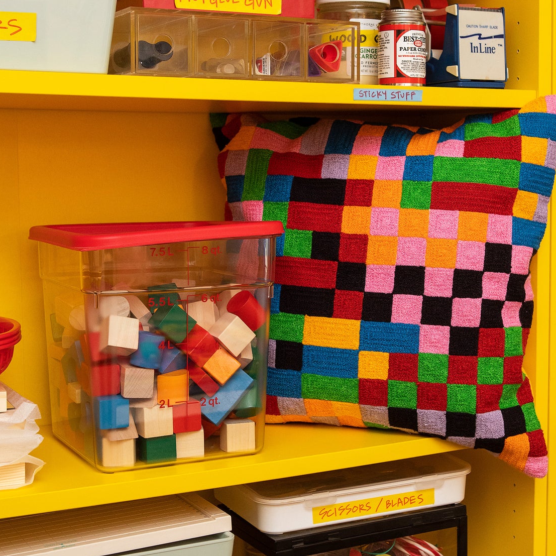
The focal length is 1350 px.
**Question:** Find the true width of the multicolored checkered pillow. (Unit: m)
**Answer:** ~0.4 m

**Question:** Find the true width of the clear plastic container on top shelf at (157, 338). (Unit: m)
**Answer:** ~0.2 m

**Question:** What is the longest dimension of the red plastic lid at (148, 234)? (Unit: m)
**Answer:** ~0.2 m

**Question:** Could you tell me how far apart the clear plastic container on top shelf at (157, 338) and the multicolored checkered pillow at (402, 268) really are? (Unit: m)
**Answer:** ~0.3 m

